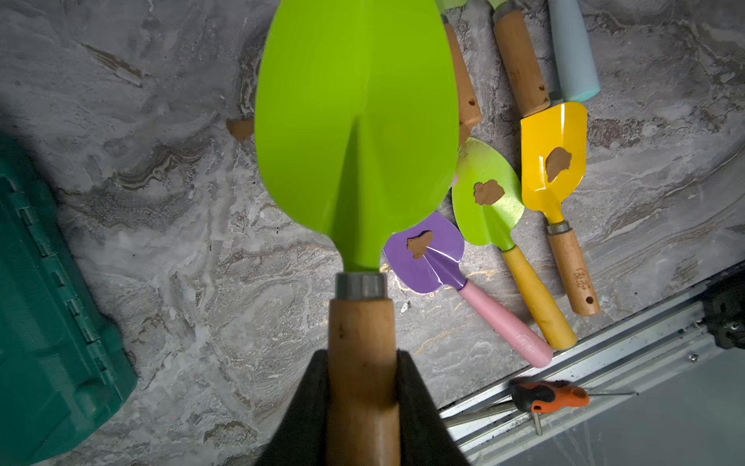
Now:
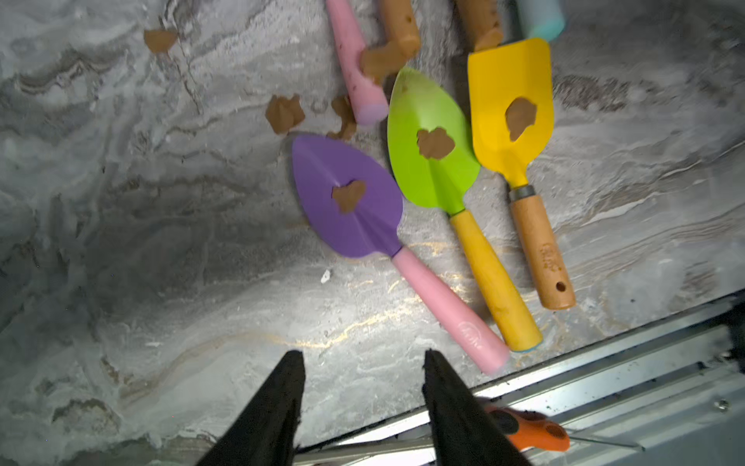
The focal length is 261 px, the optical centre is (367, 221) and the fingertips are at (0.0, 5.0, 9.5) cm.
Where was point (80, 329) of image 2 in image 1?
[214, 373]
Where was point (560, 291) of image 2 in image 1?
[589, 303]
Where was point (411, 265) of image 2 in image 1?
[475, 296]
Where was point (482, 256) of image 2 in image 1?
[531, 284]
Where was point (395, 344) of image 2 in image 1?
[460, 349]
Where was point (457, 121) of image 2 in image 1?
[506, 172]
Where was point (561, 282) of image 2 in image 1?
[590, 297]
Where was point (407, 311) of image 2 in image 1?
[468, 324]
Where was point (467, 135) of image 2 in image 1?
[514, 184]
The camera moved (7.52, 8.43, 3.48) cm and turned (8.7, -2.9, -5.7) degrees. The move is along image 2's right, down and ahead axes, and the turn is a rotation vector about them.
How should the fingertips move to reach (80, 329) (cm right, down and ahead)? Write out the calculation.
Match in image 1: (214, 373)
Lens distortion: small
Corrected for the turn = (214, 373) rotated by (-8.7, 2.9, 5.7) degrees = (200, 408)
Parallax in x = 200 - 80 = 120 px
Pixels from centre = 200 - 367 = -167 px
Depth = (focal length * move right - pixels from centre * move ahead) / parallax = (261 * 7.52 - (-167) * 3.48) / 120 = (1962.72 - (-581.16)) / 120 = 2543.88 / 120 = 21.2 cm
Right of the camera ~ -23.4 cm
Down from the camera ~ 8.3 cm
Offset = (right, down, depth) - fingertips = (-23.4, 8.3, 21.2) - (0.0, 5.0, 9.5) = (-23.4, 3.3, 11.7) cm
Between the fingers? no
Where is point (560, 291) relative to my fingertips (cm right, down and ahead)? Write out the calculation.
Match in image 1: (589, 303)
Lens distortion: small
Corrected for the turn = (589, 303) rotated by (-8.7, 2.9, 5.7) degrees = (618, 380)
Parallax in y = 380 - 291 = 89 px
Pixels from centre = 380 - 221 = 159 px
Depth = (focal length * move down - pixels from centre * move ahead) / parallax = (261 * 8.43 - 159 * 3.48) / 89 = (2200.23 - 553.32) / 89 = 1646.91 / 89 = 18.5 cm
Right of the camera ~ 13.7 cm
Down from the camera ~ 4.7 cm
Offset = (right, down, depth) - fingertips = (13.7, 4.7, 18.5) - (0.0, 5.0, 9.5) = (13.7, -0.3, 9.0) cm
Between the fingers? no
